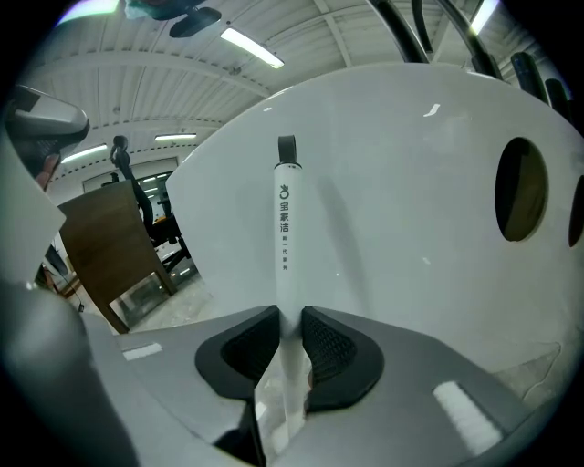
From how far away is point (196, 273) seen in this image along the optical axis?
0.86 m

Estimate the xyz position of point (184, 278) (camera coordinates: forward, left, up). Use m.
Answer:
(0.811, 0.778, -0.312)

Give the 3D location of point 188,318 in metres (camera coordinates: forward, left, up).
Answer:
(0.486, 0.486, -0.388)

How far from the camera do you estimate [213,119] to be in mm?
2792

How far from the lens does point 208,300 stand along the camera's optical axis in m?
0.59

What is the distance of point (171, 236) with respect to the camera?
769 millimetres

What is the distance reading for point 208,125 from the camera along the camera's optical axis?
2820mm

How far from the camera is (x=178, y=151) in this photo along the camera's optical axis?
3.46 m

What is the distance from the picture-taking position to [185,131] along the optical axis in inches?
104.45

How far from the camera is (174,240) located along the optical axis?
0.85m

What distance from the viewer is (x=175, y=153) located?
3407mm

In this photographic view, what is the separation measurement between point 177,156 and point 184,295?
5.34m

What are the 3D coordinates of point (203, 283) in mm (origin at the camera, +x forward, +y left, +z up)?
(737, 552, -297)
